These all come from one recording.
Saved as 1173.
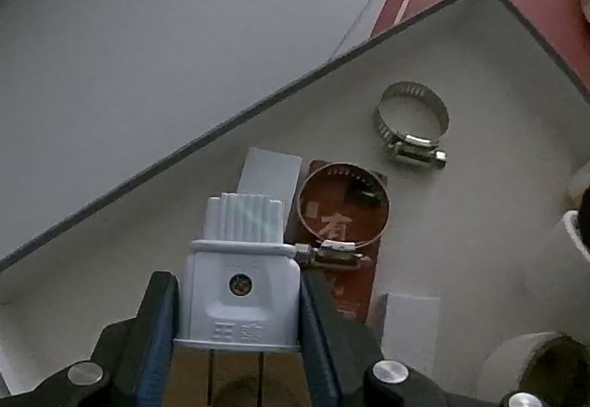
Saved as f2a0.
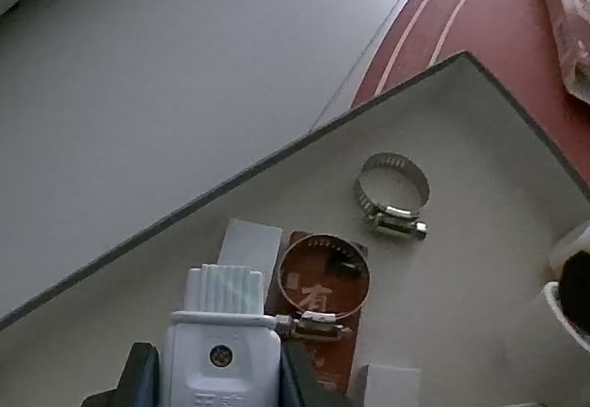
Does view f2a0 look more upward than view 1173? yes
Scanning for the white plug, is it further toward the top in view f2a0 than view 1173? no
